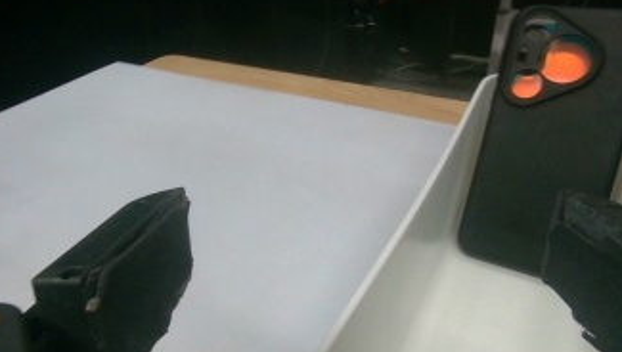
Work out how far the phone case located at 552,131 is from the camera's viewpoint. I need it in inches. I'd say 9.6 inches.
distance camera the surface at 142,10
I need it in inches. Roughly 54.9 inches.
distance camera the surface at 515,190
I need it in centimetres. It's about 25.2 centimetres away.
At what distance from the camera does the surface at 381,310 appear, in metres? It's roughly 0.171 metres from the lens.
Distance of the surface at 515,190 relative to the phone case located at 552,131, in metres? Estimated: 0.041 metres.
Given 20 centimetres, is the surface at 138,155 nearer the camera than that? No
